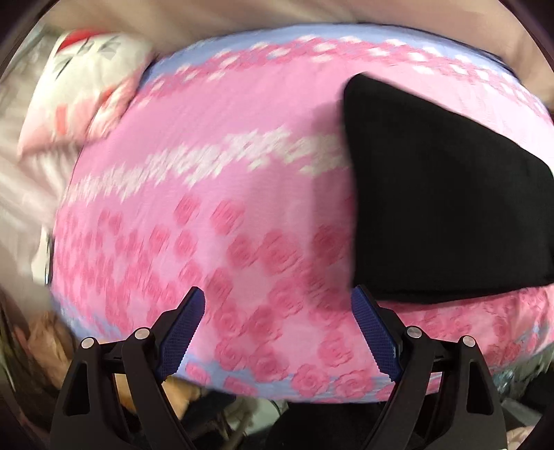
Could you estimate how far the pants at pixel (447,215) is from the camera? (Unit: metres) 0.165 m
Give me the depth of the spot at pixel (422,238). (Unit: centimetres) 16.2 cm
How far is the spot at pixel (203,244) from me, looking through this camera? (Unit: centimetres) 22.4 cm
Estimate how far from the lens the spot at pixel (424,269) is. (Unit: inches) 6.1 in
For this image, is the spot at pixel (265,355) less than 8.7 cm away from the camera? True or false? false
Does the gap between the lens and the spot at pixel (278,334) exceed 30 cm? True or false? false
